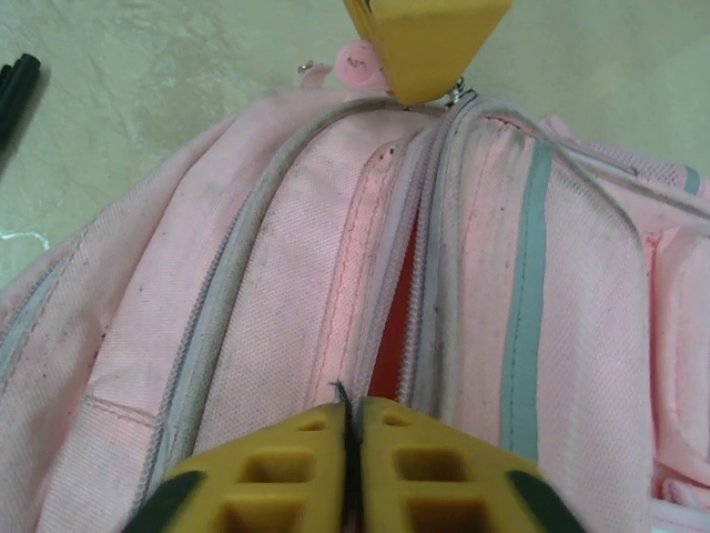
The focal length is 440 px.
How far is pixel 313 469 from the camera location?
0.217 feet

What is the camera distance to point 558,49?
0.34 meters

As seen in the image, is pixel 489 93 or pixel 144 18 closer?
pixel 144 18

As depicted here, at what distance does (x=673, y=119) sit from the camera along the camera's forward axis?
0.37 m

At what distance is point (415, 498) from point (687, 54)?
51.4cm

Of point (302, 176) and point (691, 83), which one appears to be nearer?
point (302, 176)

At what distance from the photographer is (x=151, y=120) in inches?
8.63

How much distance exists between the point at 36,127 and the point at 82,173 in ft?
0.10

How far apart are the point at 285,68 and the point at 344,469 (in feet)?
0.79

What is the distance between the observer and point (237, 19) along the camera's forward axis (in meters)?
0.25

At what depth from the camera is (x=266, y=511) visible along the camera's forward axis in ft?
0.19

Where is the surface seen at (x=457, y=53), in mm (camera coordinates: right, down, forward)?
(28, -57, 118)

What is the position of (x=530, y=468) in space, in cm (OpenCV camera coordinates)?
(2.6, 3.0, 6.4)

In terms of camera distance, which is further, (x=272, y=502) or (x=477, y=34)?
(x=477, y=34)

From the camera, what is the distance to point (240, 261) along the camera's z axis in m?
0.11

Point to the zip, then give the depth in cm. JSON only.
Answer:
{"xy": [348, 409], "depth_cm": 8.5}

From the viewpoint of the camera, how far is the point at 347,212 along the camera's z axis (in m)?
0.12

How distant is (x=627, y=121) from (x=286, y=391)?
373 millimetres
